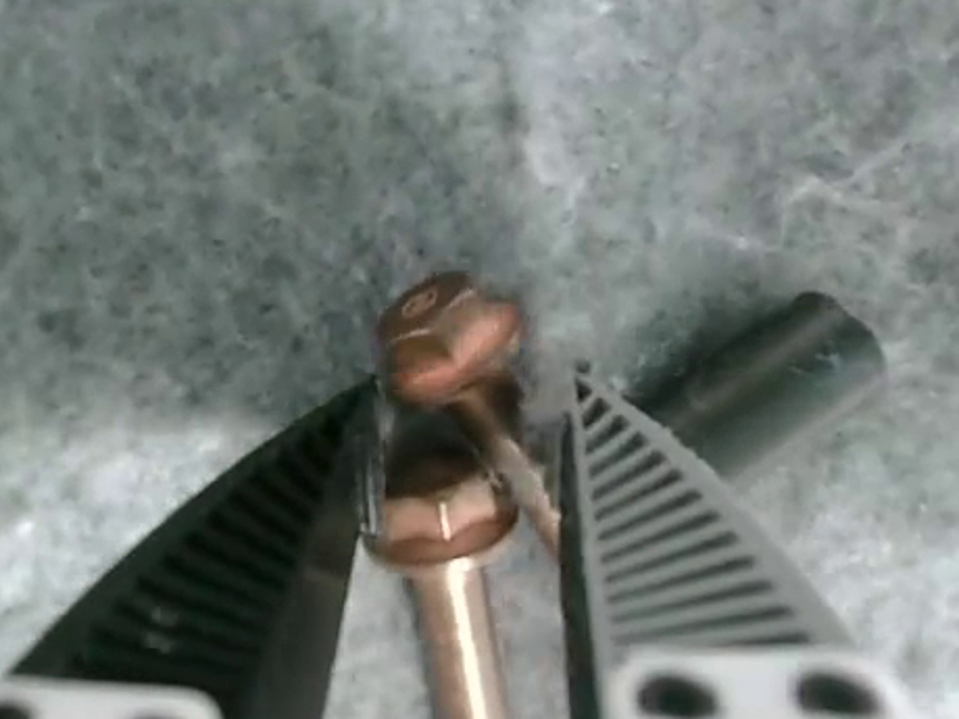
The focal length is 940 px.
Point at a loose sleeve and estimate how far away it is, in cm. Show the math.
Position in the image: (768, 378)
Edges: (731, 334), (795, 434)
Span in the image = √((795 − 731)² + (434 − 334)²) = 119 px
Real span ≈ 1.6 cm
Depth = focal length × real span ÷ span in the image = 940 × 1.6 ÷ 119 = 12.6 cm
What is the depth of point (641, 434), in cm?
11.0
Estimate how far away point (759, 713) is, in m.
0.073
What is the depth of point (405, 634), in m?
0.127
